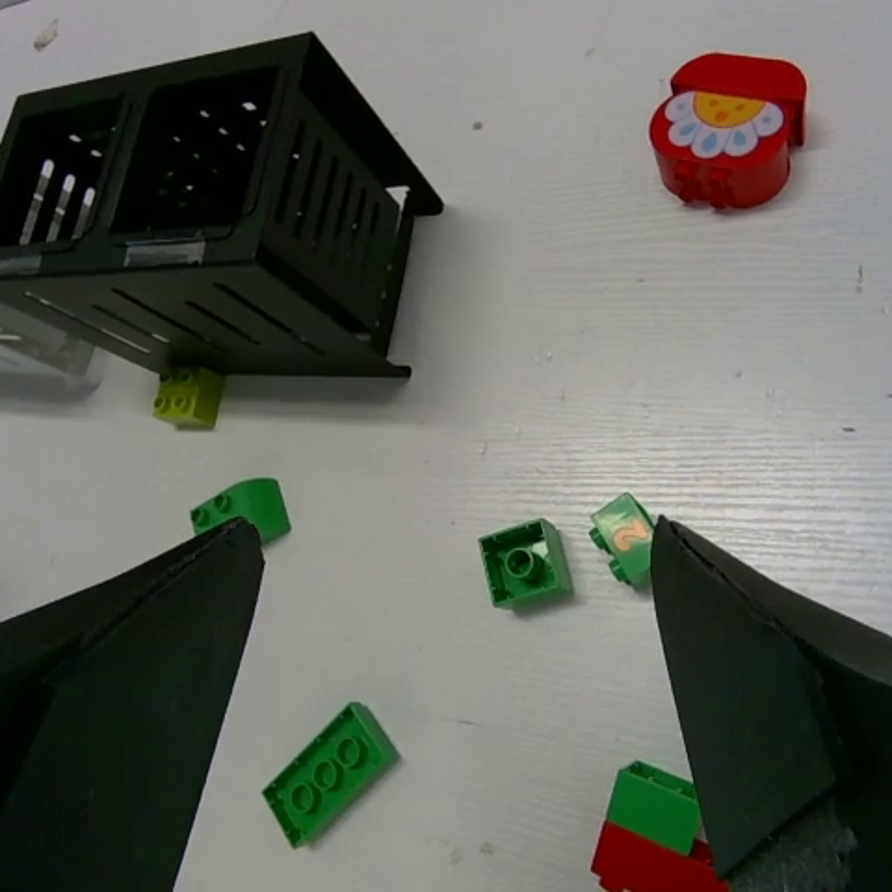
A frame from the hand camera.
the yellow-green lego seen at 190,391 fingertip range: 13.0 in
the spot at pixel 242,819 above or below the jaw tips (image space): Below
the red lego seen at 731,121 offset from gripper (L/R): Right 4.5 in
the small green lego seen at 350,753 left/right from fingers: Left 2.3 in
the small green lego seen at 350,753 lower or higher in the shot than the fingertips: Lower
